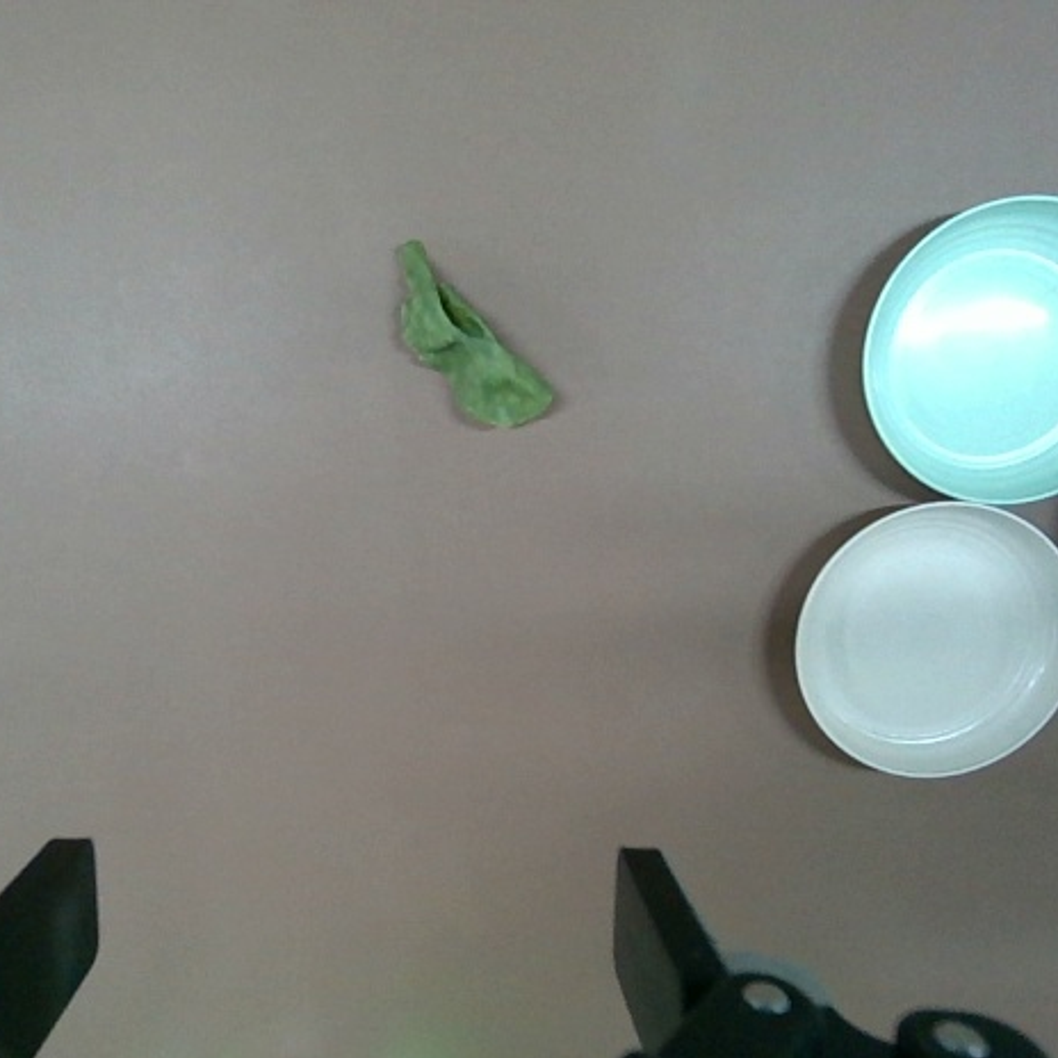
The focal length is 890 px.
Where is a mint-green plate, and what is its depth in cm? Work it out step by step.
Position in the image: (1002, 331)
Edge pixels: (999, 201), (999, 502)
Size in the image = 502 - 201 = 301 px
Physical size ≈ 19.6 cm
Distance from the camera = focal length · physical size / size in the image = 890 · 19.6 / 301 = 58.0 cm
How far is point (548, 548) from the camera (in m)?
0.629
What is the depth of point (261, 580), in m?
0.637
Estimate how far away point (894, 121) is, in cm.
57.8
